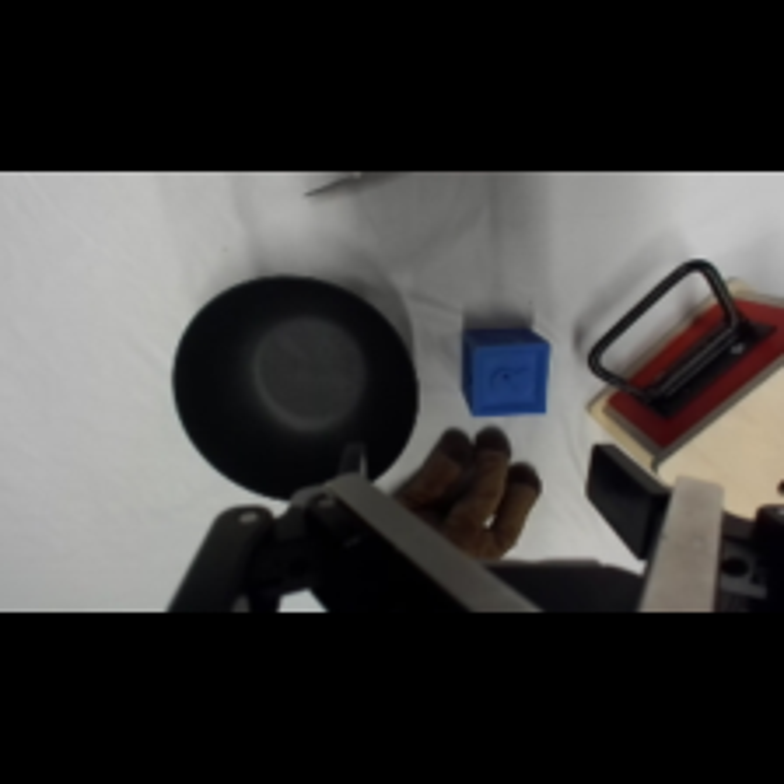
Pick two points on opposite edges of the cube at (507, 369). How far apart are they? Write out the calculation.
Real span ≈ 6.0 cm
Endpoints: (463, 369), (547, 369)
Span in pixels = 547 − 463 = 84 px
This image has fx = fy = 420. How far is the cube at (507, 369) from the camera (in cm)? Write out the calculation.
Depth = focal length × real span ÷ span in pixels = 420 × 6.0 ÷ 84 = 30.0 cm
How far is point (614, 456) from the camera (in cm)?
13.4
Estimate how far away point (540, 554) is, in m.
0.42
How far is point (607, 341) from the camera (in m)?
0.30
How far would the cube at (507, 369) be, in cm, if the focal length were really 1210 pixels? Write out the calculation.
Depth = focal length × real span ÷ span in pixels = 1210 × 6.0 ÷ 84 = 86.4 cm
